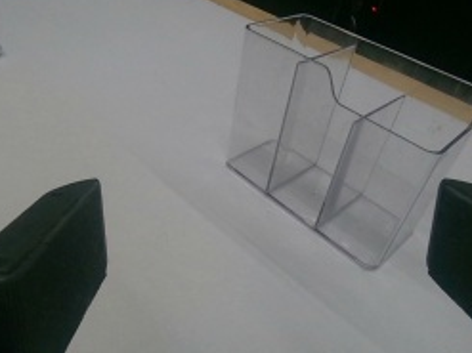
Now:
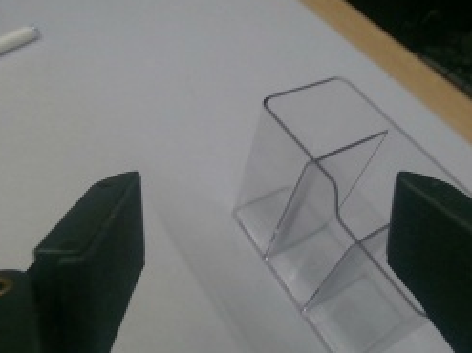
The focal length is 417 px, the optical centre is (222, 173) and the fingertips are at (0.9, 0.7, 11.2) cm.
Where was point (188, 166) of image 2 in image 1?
[172, 138]
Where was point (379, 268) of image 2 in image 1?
[390, 134]
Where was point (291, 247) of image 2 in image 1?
[289, 182]
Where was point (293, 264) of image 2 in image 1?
[295, 195]
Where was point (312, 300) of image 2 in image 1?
[322, 213]
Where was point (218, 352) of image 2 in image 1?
[245, 271]
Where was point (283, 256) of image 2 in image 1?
[284, 190]
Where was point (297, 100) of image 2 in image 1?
[273, 28]
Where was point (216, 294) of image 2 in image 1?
[229, 228]
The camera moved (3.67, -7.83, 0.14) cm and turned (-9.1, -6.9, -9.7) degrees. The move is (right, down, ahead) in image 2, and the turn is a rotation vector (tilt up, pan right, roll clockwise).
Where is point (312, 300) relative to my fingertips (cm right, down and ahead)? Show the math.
Same point in image 1: (322, 213)
Lens distortion: small
With the camera's turn undone = (322, 213) rotated by (9.1, 6.9, 9.7) degrees = (373, 168)
Disparity in y = 168 - 300 = -132 px
Pixels from centre = 168 - 173 = -5 px
Depth = (focal length * move down - pixels from centre * move ahead) / disparity = (417 * (-7.83) - (-5) * 0.14) / (-132) = (-3265.11 - (-0.7)) / (-132) = -3264.41 / (-132) = 24.7 cm
Right of the camera = (x - centre x) * depth / focal length = (312 - 222) * 24.7 / 417 = 5.3 cm
Down from the camera = (y - centre y) * depth / focal length = (300 - 173) * 24.7 / 417 = 7.5 cm
Offset = (right, down, depth) - fingertips = (5.3, 7.5, 24.7) - (0.9, 0.7, 11.2) = (4.4, 6.8, 13.5) cm
Between the fingers? no
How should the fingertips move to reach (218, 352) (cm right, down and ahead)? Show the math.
Same point in image 1: (245, 271)
Lens distortion: small
With the camera's turn undone = (245, 271) rotated by (9.1, 6.9, 9.7) degrees = (283, 211)
Disparity in y = 211 - 352 = -141 px
Pixels from centre = 211 - 173 = 38 px
Depth = (focal length * move down - pixels from centre * move ahead) / disparity = (417 * (-7.83) - 38 * 0.14) / (-141) = (-3265.11 - 5.32) / (-141) = -3270.43 / (-141) = 23.2 cm
Right of the camera = (x - centre x) * depth / focal length = (218 - 222) * 23.2 / 417 = -0.2 cm
Down from the camera = (y - centre y) * depth / focal length = (352 - 173) * 23.2 / 417 = 10.0 cm
Offset = (right, down, depth) - fingertips = (-0.2, 10.0, 23.2) - (0.9, 0.7, 11.2) = (-1.1, 9.3, 12.0) cm
Between the fingers? no
